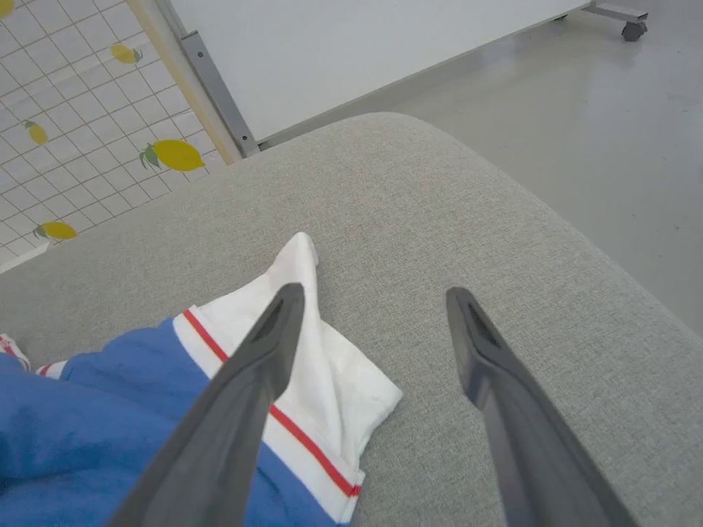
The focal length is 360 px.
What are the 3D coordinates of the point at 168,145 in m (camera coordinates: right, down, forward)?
(-0.396, -0.257, 0.789)

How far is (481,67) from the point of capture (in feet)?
3.742

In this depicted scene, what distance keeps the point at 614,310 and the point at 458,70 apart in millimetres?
1165

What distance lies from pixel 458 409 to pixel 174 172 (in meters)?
0.846

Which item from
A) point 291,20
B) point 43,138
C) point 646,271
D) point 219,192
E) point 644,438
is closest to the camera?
point 644,438

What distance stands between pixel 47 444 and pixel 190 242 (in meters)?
0.172

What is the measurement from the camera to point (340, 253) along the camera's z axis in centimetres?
26.3

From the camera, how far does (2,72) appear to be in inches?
24.18

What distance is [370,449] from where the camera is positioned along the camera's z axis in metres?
0.175

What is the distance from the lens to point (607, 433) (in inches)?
6.37

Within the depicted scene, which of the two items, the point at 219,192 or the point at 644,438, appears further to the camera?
the point at 219,192

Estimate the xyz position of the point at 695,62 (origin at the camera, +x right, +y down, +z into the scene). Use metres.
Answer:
(0.878, -0.514, 0.855)

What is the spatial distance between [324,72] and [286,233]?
842 mm

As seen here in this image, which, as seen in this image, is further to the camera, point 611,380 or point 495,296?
point 495,296

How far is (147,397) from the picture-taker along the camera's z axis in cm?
21.2

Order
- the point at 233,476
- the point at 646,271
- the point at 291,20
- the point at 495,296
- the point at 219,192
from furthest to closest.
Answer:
the point at 291,20 → the point at 646,271 → the point at 219,192 → the point at 495,296 → the point at 233,476

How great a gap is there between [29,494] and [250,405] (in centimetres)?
19.3

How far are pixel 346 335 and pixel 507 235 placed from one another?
133 millimetres

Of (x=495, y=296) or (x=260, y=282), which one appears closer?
(x=495, y=296)

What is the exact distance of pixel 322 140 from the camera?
38.9 cm

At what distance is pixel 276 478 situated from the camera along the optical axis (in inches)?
6.48

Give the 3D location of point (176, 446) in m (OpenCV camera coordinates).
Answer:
(-0.030, 0.031, 0.061)

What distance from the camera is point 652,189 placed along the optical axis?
2.186ft
